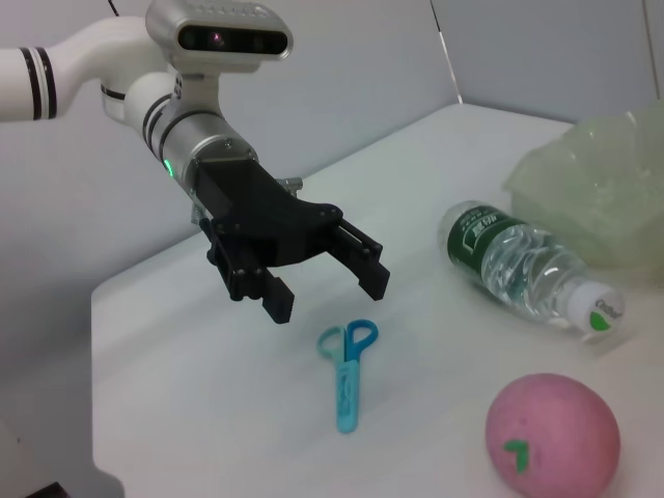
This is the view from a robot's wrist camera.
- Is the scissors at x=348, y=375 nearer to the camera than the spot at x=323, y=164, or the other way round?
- The scissors at x=348, y=375 is nearer the lens.
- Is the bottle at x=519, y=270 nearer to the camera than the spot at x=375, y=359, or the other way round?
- The bottle at x=519, y=270 is nearer the lens.
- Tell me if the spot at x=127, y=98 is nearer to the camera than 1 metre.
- yes
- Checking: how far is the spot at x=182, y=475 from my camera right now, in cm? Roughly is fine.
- It's 46 centimetres away.
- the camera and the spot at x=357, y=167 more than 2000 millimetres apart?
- no
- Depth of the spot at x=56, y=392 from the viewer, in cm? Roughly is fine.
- It's 89 centimetres away.
